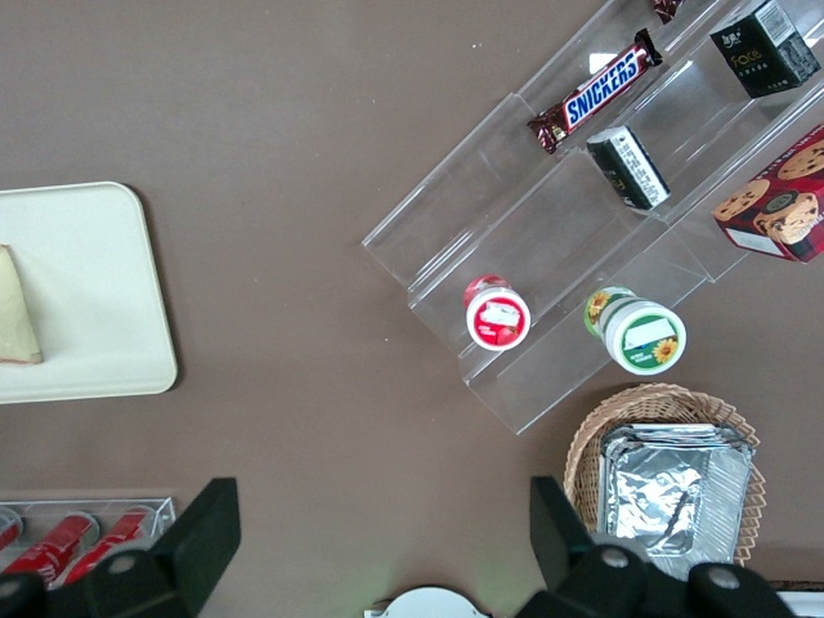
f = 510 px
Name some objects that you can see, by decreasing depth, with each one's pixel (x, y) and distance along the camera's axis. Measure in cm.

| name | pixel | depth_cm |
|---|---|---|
| wicker basket | [646, 403] | 60.5 |
| clear plastic tray | [552, 227] | 57.1 |
| chocolate bar | [556, 122] | 47.6 |
| small black box | [618, 153] | 41.2 |

